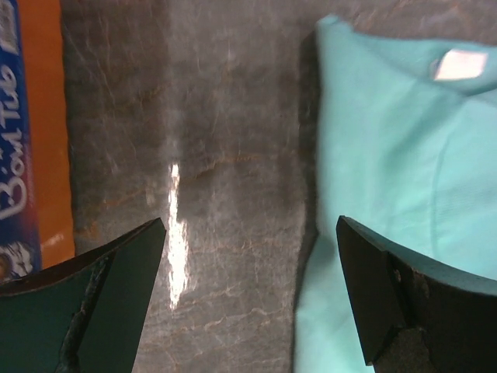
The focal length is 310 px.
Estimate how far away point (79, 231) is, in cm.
20.7
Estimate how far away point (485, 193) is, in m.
0.216
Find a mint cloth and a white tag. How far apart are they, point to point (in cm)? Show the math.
Mint cloth: pixel (408, 140), depth ≈ 20.6 cm
White tag: pixel (460, 65), depth ≈ 19.7 cm
Difference across the image ≈ 5.6 cm
Depth difference = 20.6 - 19.7 = 0.9 cm
Distance = sqrt(difference across the image^2 + depth difference^2) = sqrt(5.6^2 + 0.9^2) = 5.7 cm
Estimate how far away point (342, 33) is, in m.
0.190
